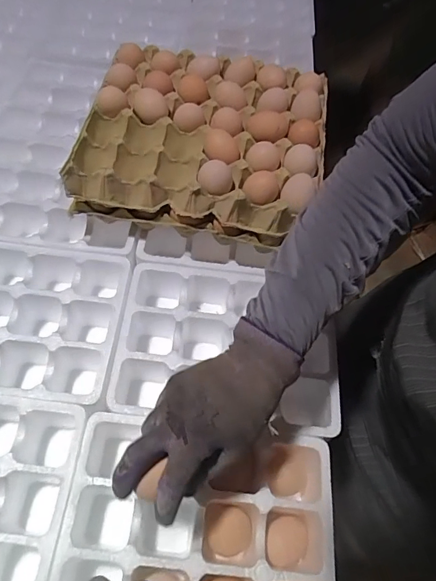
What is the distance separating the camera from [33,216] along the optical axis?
0.566 metres

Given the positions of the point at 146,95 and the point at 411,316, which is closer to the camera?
the point at 411,316

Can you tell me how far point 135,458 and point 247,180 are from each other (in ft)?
1.053

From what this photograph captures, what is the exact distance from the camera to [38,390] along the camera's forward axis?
0.425 meters

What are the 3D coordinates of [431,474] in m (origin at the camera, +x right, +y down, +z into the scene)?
(0.197, 0.171, 0.399)

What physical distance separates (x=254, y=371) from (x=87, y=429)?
0.192m

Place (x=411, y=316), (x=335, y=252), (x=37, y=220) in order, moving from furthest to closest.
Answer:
1. (x=37, y=220)
2. (x=411, y=316)
3. (x=335, y=252)

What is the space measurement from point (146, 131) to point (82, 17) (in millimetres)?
407

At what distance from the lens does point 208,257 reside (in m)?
0.613

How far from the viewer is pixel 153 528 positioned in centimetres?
42.8

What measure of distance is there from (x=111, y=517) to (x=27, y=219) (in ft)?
1.270

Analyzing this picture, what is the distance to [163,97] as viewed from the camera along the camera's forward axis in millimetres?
547

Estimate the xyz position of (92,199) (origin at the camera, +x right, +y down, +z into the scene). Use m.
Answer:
(-0.146, -0.105, 0.488)

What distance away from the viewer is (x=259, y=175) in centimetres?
49.7

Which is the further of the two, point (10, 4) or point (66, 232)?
point (10, 4)

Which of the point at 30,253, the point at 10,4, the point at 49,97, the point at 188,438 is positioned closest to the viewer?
the point at 188,438

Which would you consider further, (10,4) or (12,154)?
(10,4)

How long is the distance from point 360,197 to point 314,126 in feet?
0.747

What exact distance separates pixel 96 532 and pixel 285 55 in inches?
31.29

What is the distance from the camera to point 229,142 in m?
0.520

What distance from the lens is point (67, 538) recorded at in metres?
0.365

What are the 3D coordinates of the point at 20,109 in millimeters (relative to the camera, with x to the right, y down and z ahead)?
(-302, -275, 640)

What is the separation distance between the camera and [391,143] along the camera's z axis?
0.338 m
